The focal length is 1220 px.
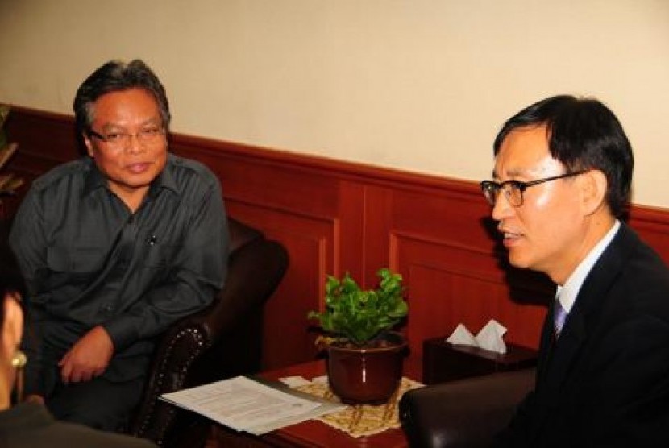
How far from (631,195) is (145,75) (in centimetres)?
172

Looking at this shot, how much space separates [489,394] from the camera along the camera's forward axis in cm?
329

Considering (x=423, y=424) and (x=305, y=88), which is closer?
(x=423, y=424)

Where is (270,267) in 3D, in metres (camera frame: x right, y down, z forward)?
(-0.23, 0.16, 4.38)

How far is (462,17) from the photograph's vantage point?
3947 mm

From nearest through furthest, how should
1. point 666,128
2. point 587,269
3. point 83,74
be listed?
point 587,269
point 666,128
point 83,74

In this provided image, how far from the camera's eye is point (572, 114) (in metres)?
2.89

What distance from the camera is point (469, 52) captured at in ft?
12.9

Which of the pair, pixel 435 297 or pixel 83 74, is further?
pixel 83 74

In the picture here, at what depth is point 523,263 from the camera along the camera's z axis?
299cm

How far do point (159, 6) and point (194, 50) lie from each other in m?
0.33

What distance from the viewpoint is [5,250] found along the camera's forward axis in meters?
1.63

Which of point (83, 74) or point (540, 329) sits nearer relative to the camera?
point (540, 329)

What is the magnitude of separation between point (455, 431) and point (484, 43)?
4.37 ft

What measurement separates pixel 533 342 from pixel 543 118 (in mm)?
1180

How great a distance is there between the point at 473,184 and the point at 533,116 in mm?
1021

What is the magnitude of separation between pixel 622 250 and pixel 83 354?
1975 mm

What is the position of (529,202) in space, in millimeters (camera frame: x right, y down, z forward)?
(472, -52, 2941)

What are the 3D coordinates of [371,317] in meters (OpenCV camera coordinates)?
(0.11, 0.28, 3.65)

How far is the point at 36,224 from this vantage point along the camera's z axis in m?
4.25

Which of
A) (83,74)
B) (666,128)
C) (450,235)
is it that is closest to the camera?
(666,128)

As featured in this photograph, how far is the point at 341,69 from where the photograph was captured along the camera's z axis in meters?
4.41

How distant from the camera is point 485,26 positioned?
388 cm
